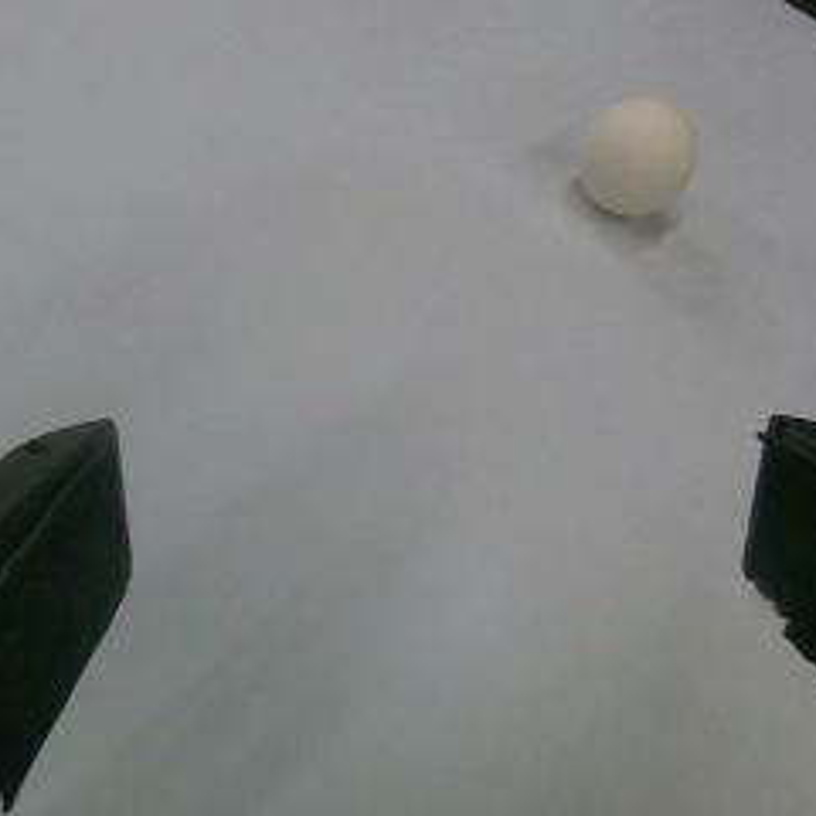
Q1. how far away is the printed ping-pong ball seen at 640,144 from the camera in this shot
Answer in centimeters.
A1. 24.2

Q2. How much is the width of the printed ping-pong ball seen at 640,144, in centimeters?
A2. 3.7

